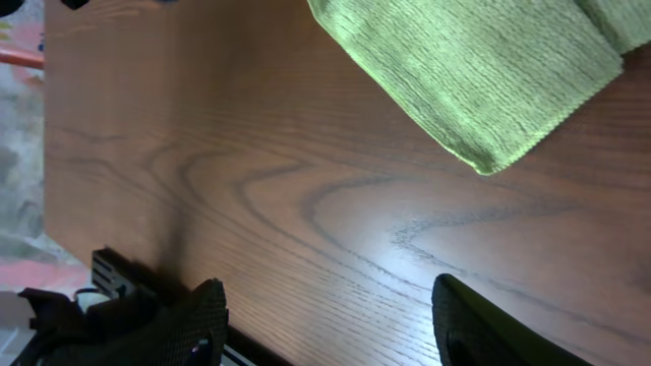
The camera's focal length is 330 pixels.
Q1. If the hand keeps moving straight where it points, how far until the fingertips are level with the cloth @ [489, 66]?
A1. 13.4cm

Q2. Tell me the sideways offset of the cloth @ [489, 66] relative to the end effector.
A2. 9.8cm to the right

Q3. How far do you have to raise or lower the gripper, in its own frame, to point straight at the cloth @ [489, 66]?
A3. 5.3cm up

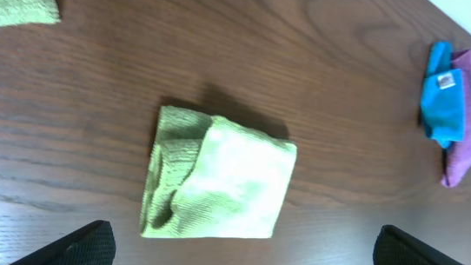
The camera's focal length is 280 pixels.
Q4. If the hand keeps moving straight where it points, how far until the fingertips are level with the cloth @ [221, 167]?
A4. 14.4cm

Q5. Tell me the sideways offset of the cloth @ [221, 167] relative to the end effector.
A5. 1.8cm to the left

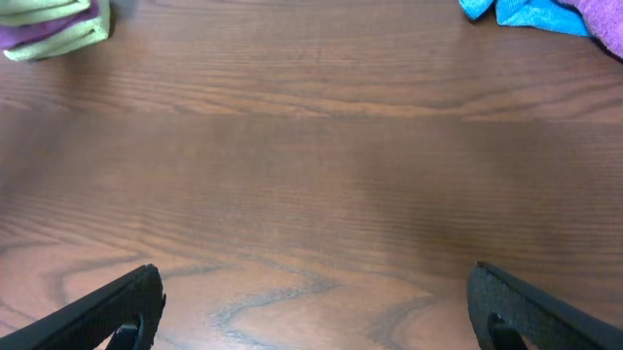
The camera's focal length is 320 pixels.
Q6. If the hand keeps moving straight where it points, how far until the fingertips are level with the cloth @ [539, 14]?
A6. 32.3cm

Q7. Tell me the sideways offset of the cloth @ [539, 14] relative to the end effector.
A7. 25.7cm to the right

